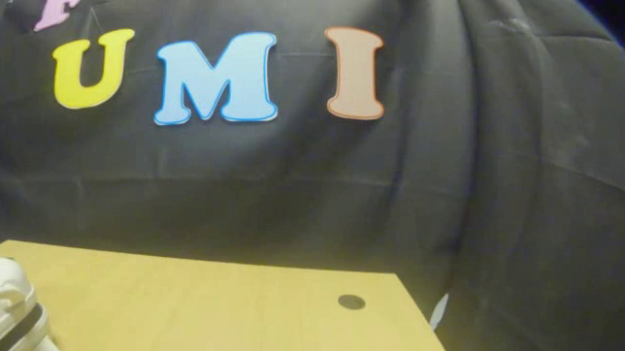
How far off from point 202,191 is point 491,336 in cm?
85.9

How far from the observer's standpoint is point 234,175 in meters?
0.767

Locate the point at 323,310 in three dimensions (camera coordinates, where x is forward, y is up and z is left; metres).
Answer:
(0.527, -0.267, -0.029)

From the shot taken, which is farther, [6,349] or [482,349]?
[482,349]

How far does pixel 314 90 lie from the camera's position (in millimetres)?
771

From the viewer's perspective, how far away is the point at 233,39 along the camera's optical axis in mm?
751

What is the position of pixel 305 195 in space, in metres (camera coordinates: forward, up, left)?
(0.783, -0.054, 0.017)

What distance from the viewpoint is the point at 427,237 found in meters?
0.813

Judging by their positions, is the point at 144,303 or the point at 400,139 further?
the point at 400,139

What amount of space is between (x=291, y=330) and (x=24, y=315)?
1.303ft

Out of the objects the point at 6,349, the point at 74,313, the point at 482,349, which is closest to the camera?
the point at 6,349

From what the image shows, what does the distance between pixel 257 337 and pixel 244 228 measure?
0.389 m

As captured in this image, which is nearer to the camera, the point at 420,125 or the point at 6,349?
the point at 6,349

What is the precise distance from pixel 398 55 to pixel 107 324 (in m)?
0.936

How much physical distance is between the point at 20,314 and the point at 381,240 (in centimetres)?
78.0

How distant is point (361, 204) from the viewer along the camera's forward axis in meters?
0.797

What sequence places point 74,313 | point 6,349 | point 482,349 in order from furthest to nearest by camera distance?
1. point 482,349
2. point 74,313
3. point 6,349

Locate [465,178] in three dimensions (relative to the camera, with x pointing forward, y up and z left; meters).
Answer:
(0.808, 0.022, -0.415)

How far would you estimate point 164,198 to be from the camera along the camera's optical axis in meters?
0.753

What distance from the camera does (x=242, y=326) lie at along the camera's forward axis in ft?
1.453

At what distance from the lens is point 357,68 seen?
777 millimetres

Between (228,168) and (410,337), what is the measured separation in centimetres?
57.9

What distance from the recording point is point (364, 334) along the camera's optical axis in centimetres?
46.4
